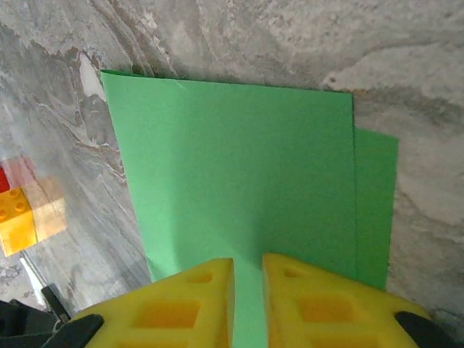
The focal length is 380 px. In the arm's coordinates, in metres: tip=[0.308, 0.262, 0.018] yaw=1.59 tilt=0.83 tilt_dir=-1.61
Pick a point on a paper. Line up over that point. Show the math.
Paper: at (244, 169)
Going straight down, the gripper lands at: (259, 267)
Offset right in the picture ≈ -0.003 m
Offset up in the picture ≈ 0.027 m
Picture right, in the arm's axes = (cos(yaw), sin(yaw)) = (cos(1.59), sin(1.59)) = (-0.019, 1.000)
Picture up, in the arm's axes = (-sin(yaw), cos(yaw)) = (-1.000, -0.019)
Move = offset right × picture right + offset up × picture up = -0.003 × (-0.019, 1.000) + 0.027 × (-1.000, -0.019) = (-0.027, -0.004) m
Target = tip + move = (0.308, 0.262) + (-0.027, -0.004) = (0.281, 0.258) m
Length of the move = √((-0.027)² + (-0.004)²) = 0.027 m
Lined up before the move (within 0.02 m)? 0.027 ≥ 0.02, so no
